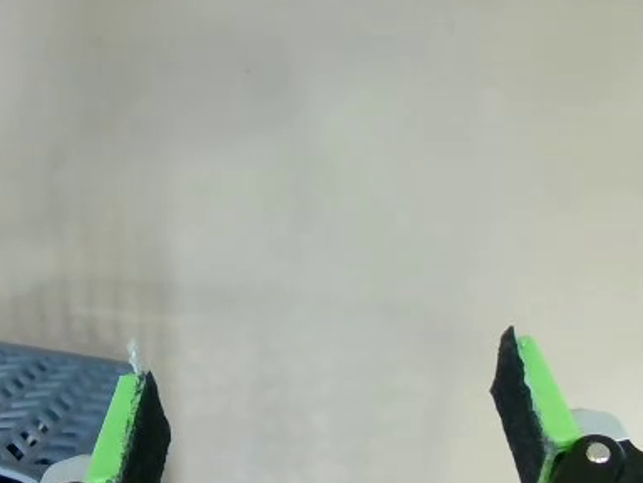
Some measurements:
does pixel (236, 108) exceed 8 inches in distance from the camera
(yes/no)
yes
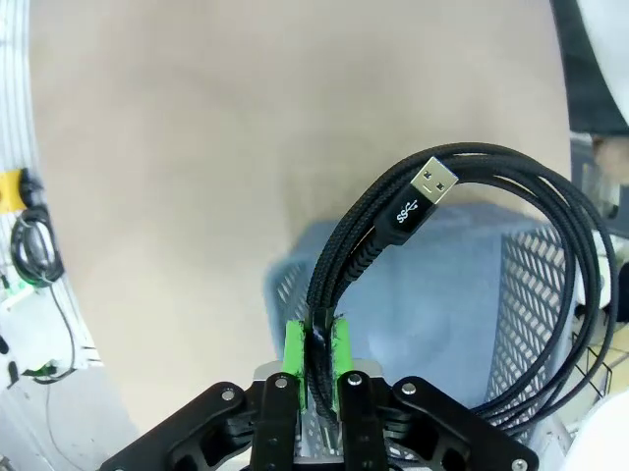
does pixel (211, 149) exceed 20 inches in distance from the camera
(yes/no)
no
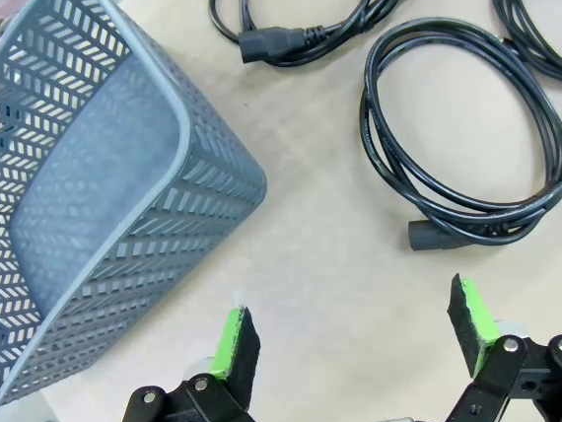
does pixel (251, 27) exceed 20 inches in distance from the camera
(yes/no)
no
